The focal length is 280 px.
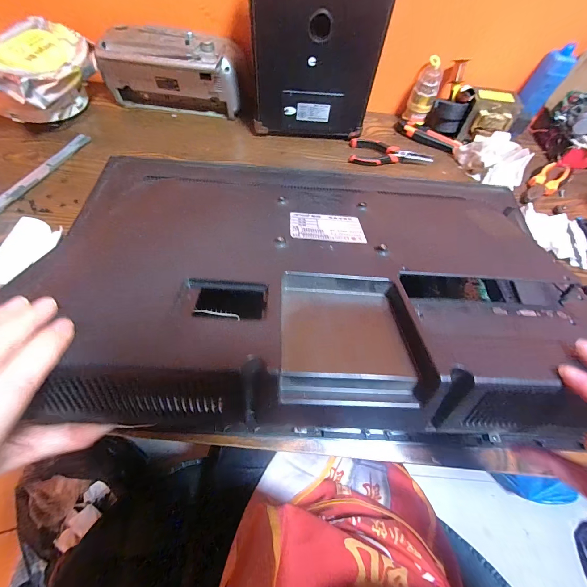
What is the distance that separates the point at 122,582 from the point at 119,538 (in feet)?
0.185

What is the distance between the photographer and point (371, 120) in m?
0.616

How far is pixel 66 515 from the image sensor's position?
68.6 centimetres

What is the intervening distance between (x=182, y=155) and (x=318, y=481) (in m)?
0.589

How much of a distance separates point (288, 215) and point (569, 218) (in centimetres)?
52.9

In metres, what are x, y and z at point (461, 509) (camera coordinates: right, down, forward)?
(0.559, 0.721, 0.947)

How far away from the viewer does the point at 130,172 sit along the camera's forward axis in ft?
1.423

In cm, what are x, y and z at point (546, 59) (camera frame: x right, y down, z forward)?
(46.3, -42.8, 52.0)

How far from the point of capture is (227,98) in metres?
0.540

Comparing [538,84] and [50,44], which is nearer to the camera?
[50,44]

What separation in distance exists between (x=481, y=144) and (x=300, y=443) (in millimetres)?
588

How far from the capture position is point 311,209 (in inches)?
13.23

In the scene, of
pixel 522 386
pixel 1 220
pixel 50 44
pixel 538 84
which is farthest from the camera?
pixel 538 84

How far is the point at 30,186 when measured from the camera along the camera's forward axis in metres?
0.453

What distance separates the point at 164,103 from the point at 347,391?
69.4cm

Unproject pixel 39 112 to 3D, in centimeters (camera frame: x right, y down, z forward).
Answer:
(-44.1, -31.3, 49.3)

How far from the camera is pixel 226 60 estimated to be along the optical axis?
498 millimetres

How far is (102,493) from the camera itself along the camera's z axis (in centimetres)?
69.9

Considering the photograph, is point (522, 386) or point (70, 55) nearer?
point (522, 386)

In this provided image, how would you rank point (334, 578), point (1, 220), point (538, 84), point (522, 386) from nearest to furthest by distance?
point (522, 386) → point (334, 578) → point (1, 220) → point (538, 84)

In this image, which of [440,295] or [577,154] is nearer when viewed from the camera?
[440,295]

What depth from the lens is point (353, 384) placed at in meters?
0.191

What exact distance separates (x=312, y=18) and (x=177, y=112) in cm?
32.6
